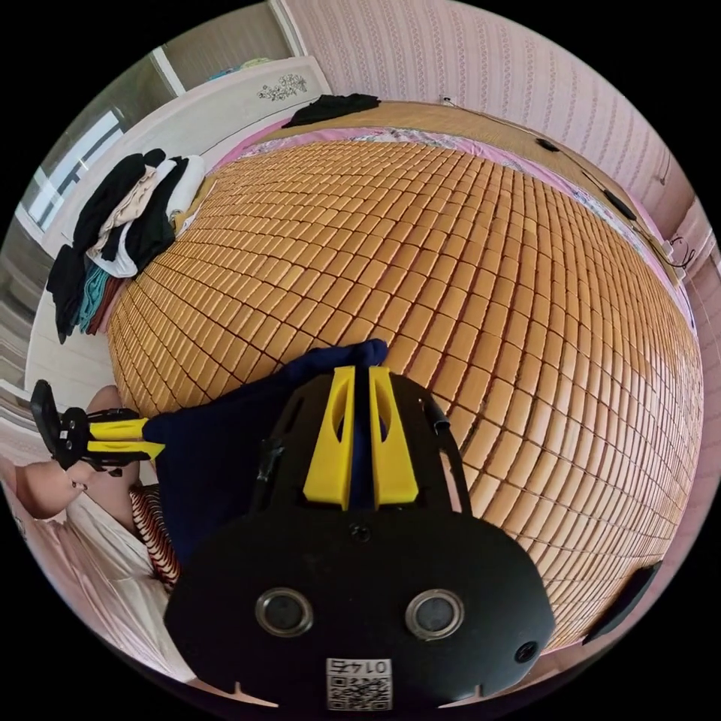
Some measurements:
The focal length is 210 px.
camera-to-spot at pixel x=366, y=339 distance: 20.2cm
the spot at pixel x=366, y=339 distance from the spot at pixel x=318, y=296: 8.0cm
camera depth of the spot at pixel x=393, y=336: 19.9cm
